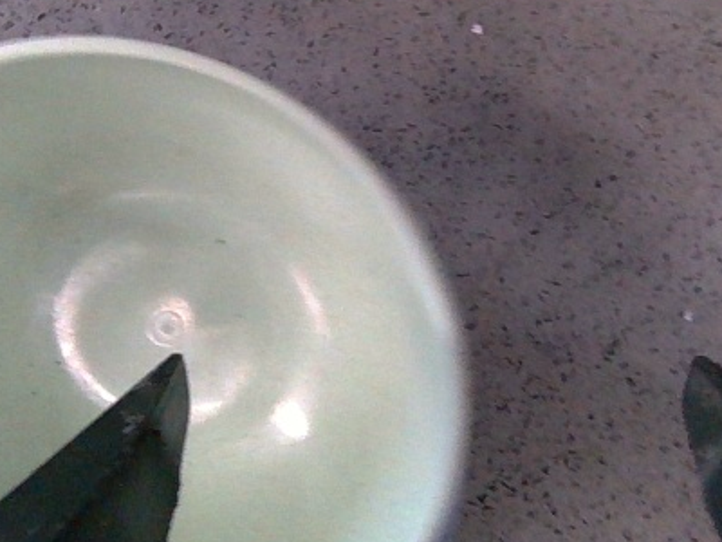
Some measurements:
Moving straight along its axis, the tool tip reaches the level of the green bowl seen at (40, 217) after 7 cm.
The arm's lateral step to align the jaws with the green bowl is 8 cm left.
